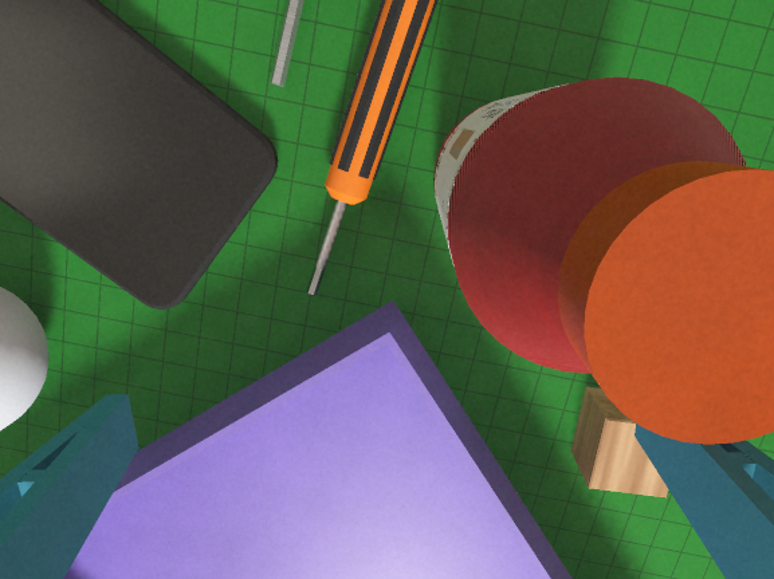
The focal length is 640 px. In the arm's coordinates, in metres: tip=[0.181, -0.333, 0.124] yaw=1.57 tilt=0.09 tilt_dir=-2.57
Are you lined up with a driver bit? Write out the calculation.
Driver bit: at (286, 42)
Spot straight below the gripper: (398, 288)
Offset right in the picture ≈ -0.034 m
Offset up in the picture ≈ 0.082 m
Picture right, in the arm's axes = (cos(yaw), sin(yaw)) = (cos(1.57), sin(1.57)) = (0.001, 1.000)
Picture up, in the arm's axes = (-sin(yaw), cos(yaw)) = (-1.000, 0.001)
Move = offset right * picture right + offset up * picture up = -0.034 * (0.001, 1.000) + 0.082 * (-1.000, 0.001) = (-0.082, -0.034) m
Target = tip + move = (0.181, -0.333) + (-0.082, -0.034) = (0.099, -0.367) m
Distance to move = sqrt((-0.082)^2 + (-0.034)^2) = 0.089 m
Lined up (within 0.02 m)? 0.089 >= 0.02, so no
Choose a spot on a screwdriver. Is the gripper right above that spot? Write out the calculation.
Screwdriver: at (373, 110)
Spot straight below the gripper: (398, 288)
Offset right in the picture ≈ -0.007 m
Offset up in the picture ≈ 0.061 m
Picture right, in the arm's axes = (cos(yaw), sin(yaw)) = (cos(1.57), sin(1.57)) = (0.001, 1.000)
Picture up, in the arm's axes = (-sin(yaw), cos(yaw)) = (-1.000, 0.001)
Move = offset right * picture right + offset up * picture up = -0.007 * (0.001, 1.000) + 0.061 * (-1.000, 0.001) = (-0.061, -0.007) m
Target = tip + move = (0.181, -0.333) + (-0.061, -0.007) = (0.120, -0.340) m
Distance to move = sqrt((-0.061)^2 + (-0.007)^2) = 0.061 m
Lined up (within 0.02 m)? 0.061 >= 0.02, so no
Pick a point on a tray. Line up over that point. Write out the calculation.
Tray: at (322, 520)
Spot straight below the gripper: (398, 288)
Offset right in the picture ≈ -0.033 m
Offset up in the picture ≈ -0.097 m
Picture right, in the arm's axes = (cos(yaw), sin(yaw)) = (cos(1.57), sin(1.57)) = (0.001, 1.000)
Picture up, in the arm's axes = (-sin(yaw), cos(yaw)) = (-1.000, 0.001)
Move = offset right * picture right + offset up * picture up = -0.033 * (0.001, 1.000) + (-0.097) * (-1.000, 0.001) = (0.097, -0.033) m
Target = tip + move = (0.181, -0.333) + (0.097, -0.033) = (0.278, -0.366) m
Distance to move = sqrt(0.097^2 + (-0.033)^2) = 0.102 m
Lined up to begin with (within 0.02 m)? 0.102 >= 0.02, so no
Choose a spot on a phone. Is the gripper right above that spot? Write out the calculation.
Phone: at (103, 141)
Spot straight below the gripper: (398, 288)
Offset right in the picture ≈ -0.097 m
Offset up in the picture ≈ 0.053 m
Picture right, in the arm's axes = (cos(yaw), sin(yaw)) = (cos(1.57), sin(1.57)) = (0.001, 1.000)
Picture up, in the arm's axes = (-sin(yaw), cos(yaw)) = (-1.000, 0.001)
Move = offset right * picture right + offset up * picture up = -0.097 * (0.001, 1.000) + 0.053 * (-1.000, 0.001) = (-0.053, -0.097) m
Target = tip + move = (0.181, -0.333) + (-0.053, -0.097) = (0.128, -0.430) m
Distance to move = sqrt((-0.053)^2 + (-0.097)^2) = 0.111 m
Lined up (within 0.02 m)? 0.111 >= 0.02, so no
